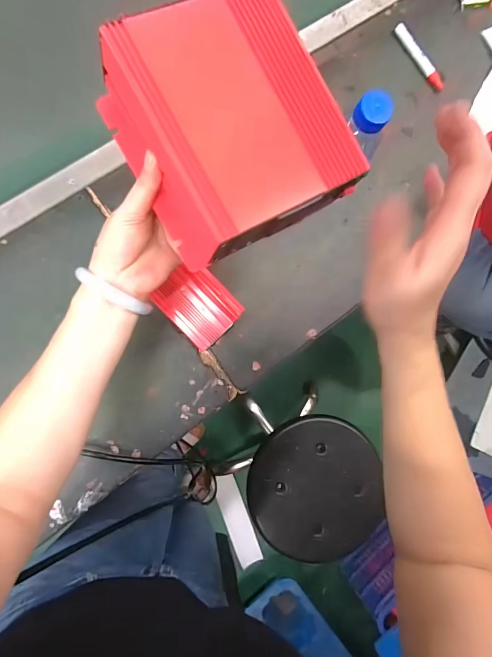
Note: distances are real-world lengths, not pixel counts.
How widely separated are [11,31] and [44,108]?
129mm

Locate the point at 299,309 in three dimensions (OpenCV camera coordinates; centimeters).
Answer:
(8.7, -3.0, 60.4)

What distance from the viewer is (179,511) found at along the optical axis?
0.83 meters

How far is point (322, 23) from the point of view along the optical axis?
60.7cm

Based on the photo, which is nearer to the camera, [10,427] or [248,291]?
[10,427]

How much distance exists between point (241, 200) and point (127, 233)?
0.343ft

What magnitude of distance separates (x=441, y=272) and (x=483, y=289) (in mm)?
750

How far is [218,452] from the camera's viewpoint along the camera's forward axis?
125.4 cm

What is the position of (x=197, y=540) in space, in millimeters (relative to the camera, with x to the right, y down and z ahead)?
(-100, 437, 757)

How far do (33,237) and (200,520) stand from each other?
0.69 m

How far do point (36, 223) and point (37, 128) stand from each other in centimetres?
36.2

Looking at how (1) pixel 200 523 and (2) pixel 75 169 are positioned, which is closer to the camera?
(2) pixel 75 169

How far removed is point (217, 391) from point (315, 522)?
0.46m

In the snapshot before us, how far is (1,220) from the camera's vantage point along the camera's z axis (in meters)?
0.54

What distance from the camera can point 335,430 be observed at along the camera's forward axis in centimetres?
86.3

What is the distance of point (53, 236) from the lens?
1.826ft

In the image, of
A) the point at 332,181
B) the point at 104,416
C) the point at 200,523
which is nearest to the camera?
the point at 332,181

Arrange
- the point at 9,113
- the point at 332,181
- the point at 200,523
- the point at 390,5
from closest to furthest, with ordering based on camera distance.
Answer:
the point at 332,181 → the point at 390,5 → the point at 9,113 → the point at 200,523

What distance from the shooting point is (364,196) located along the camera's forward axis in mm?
624

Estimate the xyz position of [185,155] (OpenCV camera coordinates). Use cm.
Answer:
(-4.2, -12.0, 25.6)

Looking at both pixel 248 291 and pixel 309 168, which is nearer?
pixel 309 168

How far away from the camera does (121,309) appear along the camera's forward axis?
1.078ft

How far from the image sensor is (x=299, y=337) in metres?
0.60
